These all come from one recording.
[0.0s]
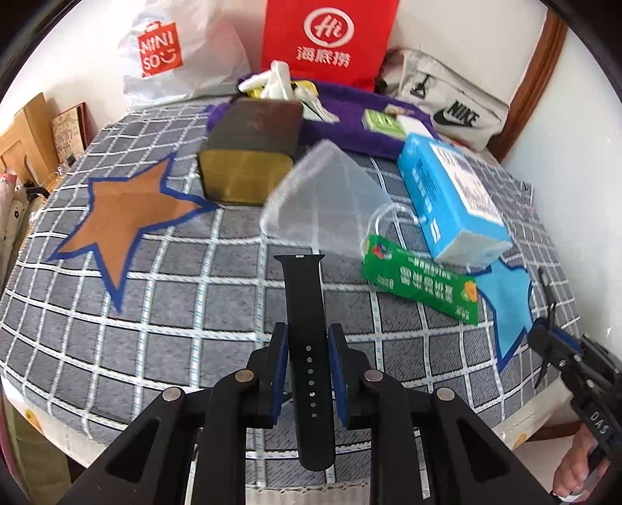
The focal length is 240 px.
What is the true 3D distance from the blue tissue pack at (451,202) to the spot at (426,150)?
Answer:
~83 mm
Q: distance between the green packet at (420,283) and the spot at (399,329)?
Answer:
~46 mm
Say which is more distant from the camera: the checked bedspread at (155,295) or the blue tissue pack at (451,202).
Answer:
The blue tissue pack
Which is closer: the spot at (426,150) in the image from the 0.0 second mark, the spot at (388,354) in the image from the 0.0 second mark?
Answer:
The spot at (388,354) in the image from the 0.0 second mark
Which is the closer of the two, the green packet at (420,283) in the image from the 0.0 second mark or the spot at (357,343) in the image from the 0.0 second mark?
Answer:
The spot at (357,343) in the image from the 0.0 second mark
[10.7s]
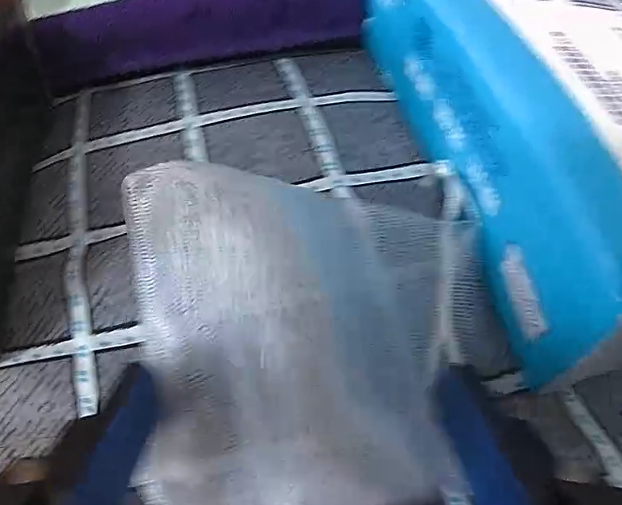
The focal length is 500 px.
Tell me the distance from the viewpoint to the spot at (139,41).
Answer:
~173 mm
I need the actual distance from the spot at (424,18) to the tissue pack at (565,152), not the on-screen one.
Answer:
~67 mm
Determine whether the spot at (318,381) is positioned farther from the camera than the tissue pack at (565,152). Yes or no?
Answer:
Yes
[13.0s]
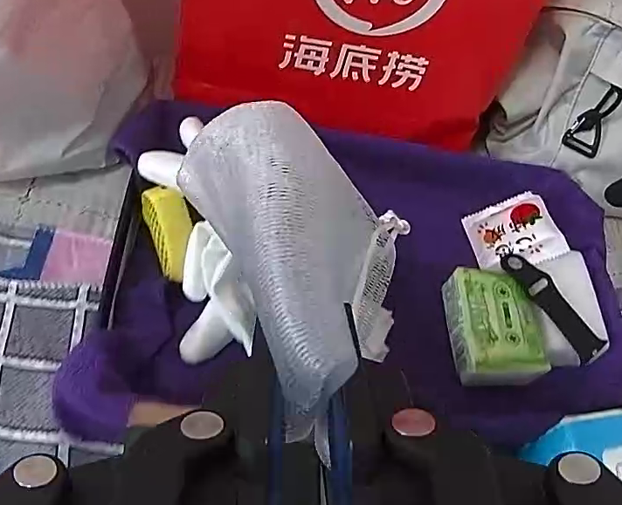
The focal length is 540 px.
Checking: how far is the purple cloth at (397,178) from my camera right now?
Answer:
~383 mm
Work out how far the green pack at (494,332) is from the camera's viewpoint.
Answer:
~308 mm
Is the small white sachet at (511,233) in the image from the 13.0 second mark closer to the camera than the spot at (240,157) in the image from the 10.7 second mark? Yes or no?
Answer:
No
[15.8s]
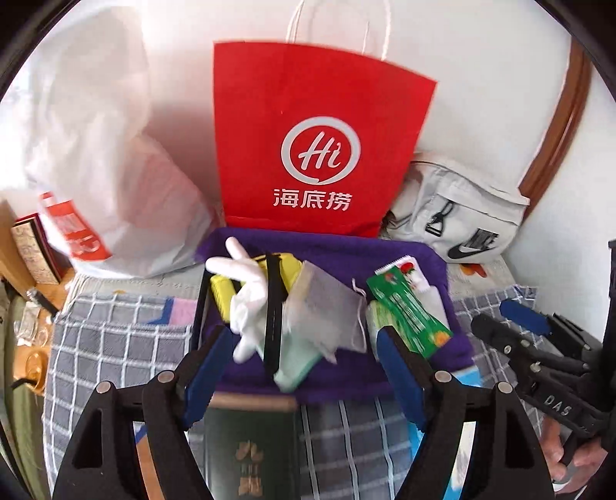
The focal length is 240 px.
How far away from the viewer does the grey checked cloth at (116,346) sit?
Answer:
~212 mm
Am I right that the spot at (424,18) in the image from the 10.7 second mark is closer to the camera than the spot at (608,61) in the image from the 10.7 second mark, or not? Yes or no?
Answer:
No
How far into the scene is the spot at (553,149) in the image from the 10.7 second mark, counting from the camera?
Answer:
~94 mm
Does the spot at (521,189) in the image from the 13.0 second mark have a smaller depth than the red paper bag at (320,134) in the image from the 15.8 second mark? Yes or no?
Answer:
No
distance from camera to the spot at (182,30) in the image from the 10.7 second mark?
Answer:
~174 mm
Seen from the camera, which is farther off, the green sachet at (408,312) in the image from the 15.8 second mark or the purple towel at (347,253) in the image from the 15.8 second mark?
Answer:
The purple towel
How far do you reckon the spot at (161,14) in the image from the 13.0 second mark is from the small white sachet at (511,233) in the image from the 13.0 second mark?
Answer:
~308 mm
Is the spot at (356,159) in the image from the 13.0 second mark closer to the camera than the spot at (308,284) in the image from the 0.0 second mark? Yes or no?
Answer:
No
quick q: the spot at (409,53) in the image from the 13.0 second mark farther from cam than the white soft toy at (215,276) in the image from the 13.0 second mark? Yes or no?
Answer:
Yes
